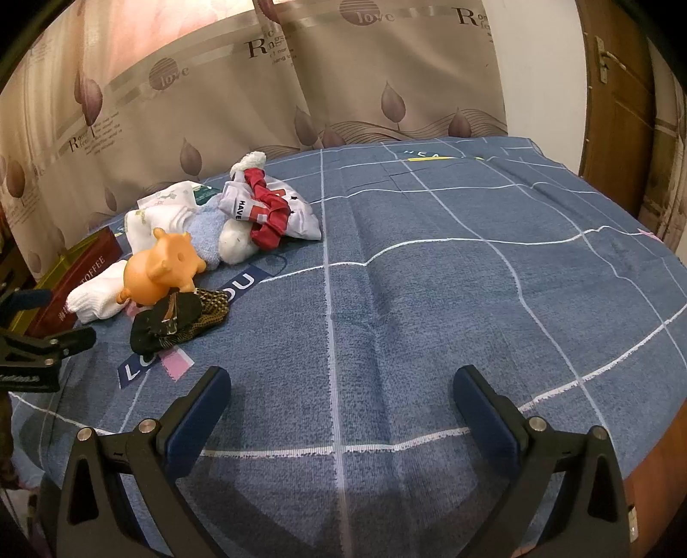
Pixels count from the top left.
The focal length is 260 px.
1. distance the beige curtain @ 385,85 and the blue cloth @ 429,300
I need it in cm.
Looks like 49.7 cm.
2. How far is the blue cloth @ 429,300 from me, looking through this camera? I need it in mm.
Looks like 140 mm.
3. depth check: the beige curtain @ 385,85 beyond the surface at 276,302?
Yes.
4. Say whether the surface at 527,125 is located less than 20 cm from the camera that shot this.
No.
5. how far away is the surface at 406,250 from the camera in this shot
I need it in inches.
It's about 7.0 in away.
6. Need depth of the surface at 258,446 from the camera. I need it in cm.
Around 9.6 cm.
